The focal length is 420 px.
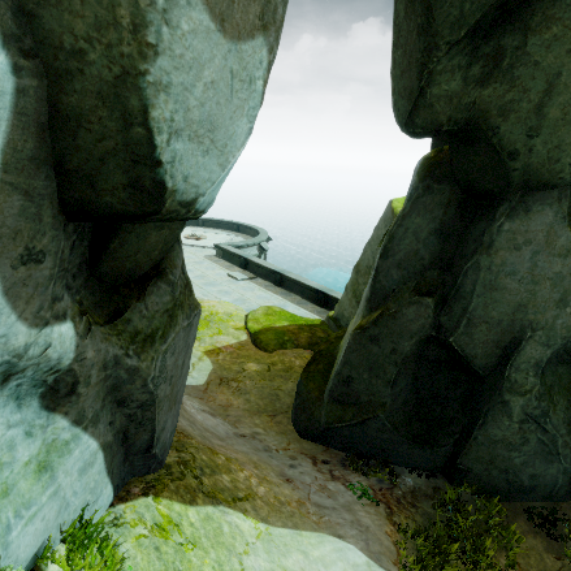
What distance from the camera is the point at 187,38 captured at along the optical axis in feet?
8.02

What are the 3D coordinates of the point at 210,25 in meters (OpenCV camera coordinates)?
(-0.47, -1.56, 2.53)

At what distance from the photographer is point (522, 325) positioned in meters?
7.79

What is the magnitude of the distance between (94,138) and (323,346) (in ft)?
31.9

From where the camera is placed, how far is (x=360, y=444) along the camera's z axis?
9336mm

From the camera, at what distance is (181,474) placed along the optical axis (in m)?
5.45

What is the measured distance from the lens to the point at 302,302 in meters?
21.7

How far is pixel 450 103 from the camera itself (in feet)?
22.6

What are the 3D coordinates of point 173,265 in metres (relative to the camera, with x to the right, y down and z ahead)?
(-1.41, -0.23, 5.08)

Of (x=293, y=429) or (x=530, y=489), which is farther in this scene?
(x=293, y=429)

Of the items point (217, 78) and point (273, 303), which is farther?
point (273, 303)

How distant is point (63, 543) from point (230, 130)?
3868 millimetres

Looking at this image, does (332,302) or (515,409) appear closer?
(515,409)

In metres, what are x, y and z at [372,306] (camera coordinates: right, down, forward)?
(1.84, 0.48, 9.26)

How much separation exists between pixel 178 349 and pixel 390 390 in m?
5.28

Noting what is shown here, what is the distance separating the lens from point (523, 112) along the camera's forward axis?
6643 millimetres

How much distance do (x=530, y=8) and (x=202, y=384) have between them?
10.5m

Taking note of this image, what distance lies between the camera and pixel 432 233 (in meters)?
8.29

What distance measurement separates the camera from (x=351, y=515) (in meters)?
7.31

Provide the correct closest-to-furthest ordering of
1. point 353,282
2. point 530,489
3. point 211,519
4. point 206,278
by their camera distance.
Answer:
point 211,519 < point 530,489 < point 353,282 < point 206,278

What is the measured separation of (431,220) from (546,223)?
5.92 feet

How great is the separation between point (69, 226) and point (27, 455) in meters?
1.91

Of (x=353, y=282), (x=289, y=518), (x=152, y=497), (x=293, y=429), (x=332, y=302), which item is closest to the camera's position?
(x=152, y=497)
